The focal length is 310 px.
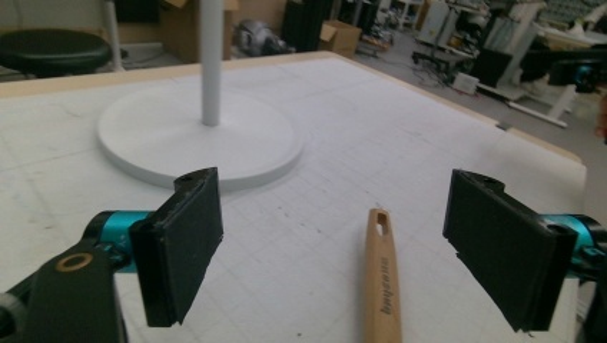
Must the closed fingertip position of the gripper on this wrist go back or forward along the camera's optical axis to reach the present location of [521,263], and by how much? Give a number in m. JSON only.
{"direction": "back", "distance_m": 0.045}

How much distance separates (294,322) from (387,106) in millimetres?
411

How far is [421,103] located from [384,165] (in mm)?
269

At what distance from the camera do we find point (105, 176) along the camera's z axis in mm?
253

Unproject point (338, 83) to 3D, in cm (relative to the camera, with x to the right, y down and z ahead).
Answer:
(6.6, -15.7, 56.3)

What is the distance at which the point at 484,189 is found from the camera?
0.08 m

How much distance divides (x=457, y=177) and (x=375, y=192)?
21.5 centimetres

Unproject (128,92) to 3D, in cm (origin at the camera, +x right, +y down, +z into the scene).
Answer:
(-21.5, -9.6, 38.0)

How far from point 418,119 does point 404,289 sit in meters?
0.34

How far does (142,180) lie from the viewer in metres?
0.26

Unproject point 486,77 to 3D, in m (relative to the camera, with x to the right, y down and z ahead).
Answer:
(1.950, -0.981, 3.265)

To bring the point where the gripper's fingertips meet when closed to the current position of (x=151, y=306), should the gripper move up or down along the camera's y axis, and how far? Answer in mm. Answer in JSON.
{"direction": "down", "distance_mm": 23}

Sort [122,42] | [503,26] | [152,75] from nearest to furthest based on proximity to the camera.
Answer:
[152,75]
[122,42]
[503,26]

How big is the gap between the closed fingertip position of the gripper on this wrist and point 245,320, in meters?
0.11

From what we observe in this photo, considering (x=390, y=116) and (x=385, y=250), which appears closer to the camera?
(x=385, y=250)

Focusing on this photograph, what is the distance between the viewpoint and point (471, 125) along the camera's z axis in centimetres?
52.1

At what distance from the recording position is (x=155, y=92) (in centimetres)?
37.0

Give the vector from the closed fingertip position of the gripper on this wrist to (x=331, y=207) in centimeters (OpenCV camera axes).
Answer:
(1.5, 2.7, 16.2)

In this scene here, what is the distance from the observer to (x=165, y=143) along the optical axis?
11.31 inches

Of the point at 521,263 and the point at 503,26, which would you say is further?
the point at 503,26

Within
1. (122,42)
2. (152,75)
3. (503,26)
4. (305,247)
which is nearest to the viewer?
(305,247)

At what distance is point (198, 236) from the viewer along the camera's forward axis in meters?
0.08

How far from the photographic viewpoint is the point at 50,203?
219 millimetres

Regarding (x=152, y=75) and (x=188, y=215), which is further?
(x=152, y=75)

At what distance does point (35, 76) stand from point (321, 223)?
109.3cm

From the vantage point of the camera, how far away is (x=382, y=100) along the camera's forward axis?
53.1 cm

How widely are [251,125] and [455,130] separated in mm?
329
